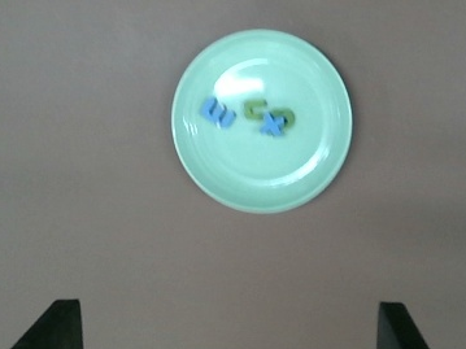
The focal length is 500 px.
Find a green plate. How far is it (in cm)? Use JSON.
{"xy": [257, 177], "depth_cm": 58.3}
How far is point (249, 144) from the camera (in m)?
0.58
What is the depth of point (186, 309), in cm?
61.3
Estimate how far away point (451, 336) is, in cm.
57.7
